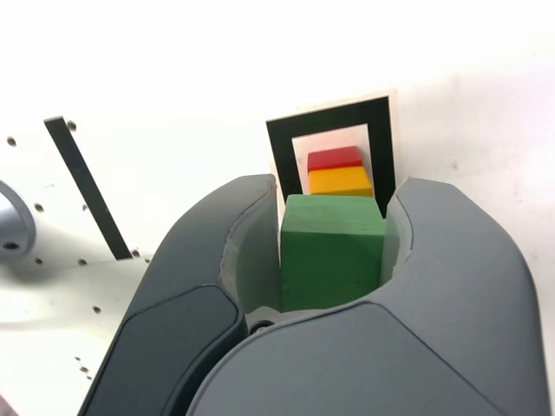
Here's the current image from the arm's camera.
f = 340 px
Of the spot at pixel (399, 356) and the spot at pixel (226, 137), the spot at pixel (226, 137) is lower.
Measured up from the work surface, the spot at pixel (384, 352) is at 24 cm.
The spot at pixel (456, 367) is 24 cm above the work surface.
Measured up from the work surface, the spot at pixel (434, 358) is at 24 cm.
